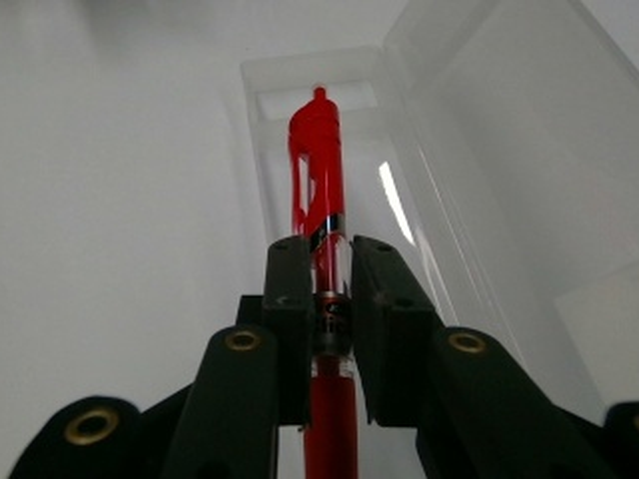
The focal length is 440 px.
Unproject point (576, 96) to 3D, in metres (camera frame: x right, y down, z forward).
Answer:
(0.134, -0.075, 0.238)

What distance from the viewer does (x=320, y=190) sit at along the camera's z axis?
109 millimetres

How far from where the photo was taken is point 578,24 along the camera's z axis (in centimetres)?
26.8

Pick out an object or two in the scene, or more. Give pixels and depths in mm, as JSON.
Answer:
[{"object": "red pen", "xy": [320, 188], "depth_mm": 110}]

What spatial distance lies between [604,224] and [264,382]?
0.634ft

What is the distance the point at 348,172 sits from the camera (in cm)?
20.8

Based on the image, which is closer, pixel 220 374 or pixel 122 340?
pixel 220 374

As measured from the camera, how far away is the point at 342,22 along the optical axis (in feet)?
0.86

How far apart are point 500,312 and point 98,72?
23.9 cm

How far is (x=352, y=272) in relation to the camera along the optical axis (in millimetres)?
96

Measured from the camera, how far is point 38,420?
0.15 meters

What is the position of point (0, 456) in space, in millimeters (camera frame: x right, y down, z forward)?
(-111, 76, 142)

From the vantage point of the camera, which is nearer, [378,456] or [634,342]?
[634,342]

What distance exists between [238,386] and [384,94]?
8.09 inches

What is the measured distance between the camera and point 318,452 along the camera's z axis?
0.281 ft

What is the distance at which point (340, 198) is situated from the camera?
109 millimetres

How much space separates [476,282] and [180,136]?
0.15 meters

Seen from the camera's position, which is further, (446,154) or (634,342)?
(446,154)
